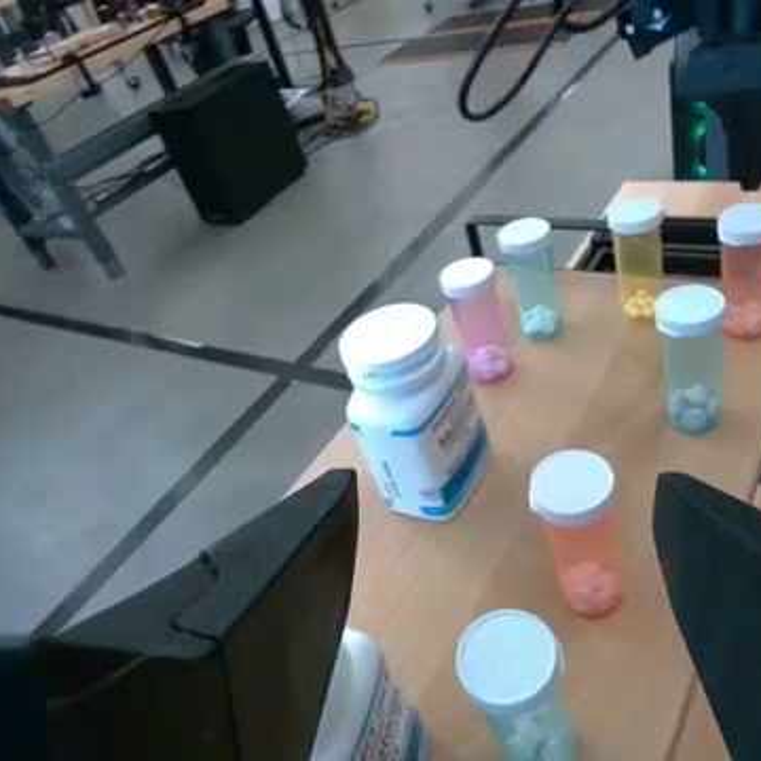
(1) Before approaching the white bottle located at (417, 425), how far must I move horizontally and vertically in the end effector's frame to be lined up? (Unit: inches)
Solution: Shift 1.0 inches left and 1.9 inches down.
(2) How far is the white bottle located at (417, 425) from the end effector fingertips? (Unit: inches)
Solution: That's about 5.9 inches.
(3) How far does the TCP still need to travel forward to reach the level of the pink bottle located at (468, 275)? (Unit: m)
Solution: 0.229 metres.
